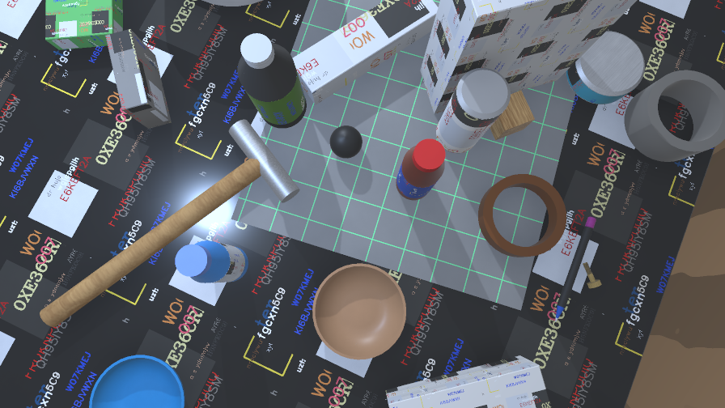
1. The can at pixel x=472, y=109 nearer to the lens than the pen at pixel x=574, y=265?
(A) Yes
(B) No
A
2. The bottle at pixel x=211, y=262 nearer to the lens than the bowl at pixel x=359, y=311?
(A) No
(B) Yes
B
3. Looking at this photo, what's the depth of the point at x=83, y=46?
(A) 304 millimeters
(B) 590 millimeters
B
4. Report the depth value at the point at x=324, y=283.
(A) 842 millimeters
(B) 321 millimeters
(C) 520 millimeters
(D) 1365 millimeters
C
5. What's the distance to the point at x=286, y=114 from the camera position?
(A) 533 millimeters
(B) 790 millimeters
A
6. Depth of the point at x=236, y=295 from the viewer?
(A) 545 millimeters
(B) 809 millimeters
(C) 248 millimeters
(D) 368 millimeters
A
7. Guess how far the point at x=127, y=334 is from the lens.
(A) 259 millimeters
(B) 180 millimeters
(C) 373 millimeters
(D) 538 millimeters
D
